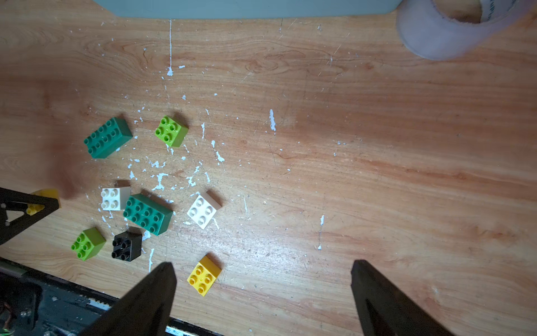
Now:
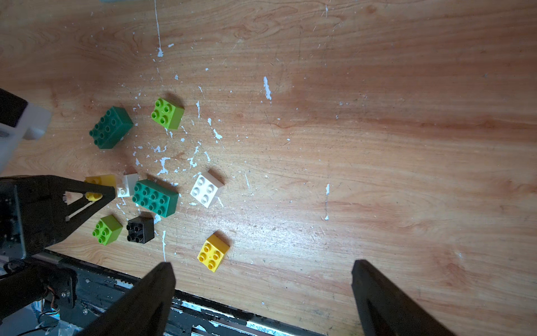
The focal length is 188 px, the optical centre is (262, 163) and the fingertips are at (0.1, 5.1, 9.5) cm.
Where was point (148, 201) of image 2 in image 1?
[140, 217]
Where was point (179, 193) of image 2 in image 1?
[173, 211]
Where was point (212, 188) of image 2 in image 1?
[210, 210]
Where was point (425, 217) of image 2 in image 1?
[407, 253]
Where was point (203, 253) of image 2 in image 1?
[194, 276]
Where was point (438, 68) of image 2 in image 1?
[422, 123]
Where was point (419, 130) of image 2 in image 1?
[404, 174]
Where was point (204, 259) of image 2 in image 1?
[194, 282]
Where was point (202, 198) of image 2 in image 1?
[199, 219]
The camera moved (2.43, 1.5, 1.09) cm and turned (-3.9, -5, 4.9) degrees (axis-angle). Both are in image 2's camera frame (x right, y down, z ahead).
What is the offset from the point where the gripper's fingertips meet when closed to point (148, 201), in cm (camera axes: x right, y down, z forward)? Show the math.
In image 1: (140, 217)
Lens distortion: small
With the camera's turn undone = (140, 217) rotated by (3.9, 5, -4.9) degrees = (168, 210)
Parallax in x = 168 - 148 = 20 px
Pixels from centre = 168 - 262 = -94 px
Depth = (focal length * move right - pixels from centre * move ahead) / parallax = (188 * 2.43 - (-94) * 1.09) / 20 = (456.84 - (-102.46)) / 20 = 559.3 / 20 = 28.0 cm
Right of the camera ≈ -17.0 cm
Down from the camera ≈ 5.3 cm
From the fingertips = (right, down, depth) - fingertips = (-17.0, 5.3, 28.0) - (0.1, 5.1, 9.5) = (-17.1, 0.2, 18.5) cm
Would closing now pinch that exact spot? no
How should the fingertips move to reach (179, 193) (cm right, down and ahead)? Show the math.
In image 1: (173, 211)
Lens distortion: small
With the camera's turn undone = (173, 211) rotated by (3.9, 5, -4.9) degrees = (197, 202)
Parallax in x = 197 - 179 = 18 px
Pixels from centre = 197 - 262 = -65 px
Depth = (focal length * move right - pixels from centre * move ahead) / parallax = (188 * 2.43 - (-65) * 1.09) / 18 = (456.84 - (-70.85)) / 18 = 527.69 / 18 = 29.3 cm
Right of the camera ≈ -13.0 cm
Down from the camera ≈ 4.4 cm
From the fingertips = (right, down, depth) - fingertips = (-13.0, 4.4, 29.3) - (0.1, 5.1, 9.5) = (-13.1, -0.7, 19.8) cm
Would closing now pinch that exact spot? no
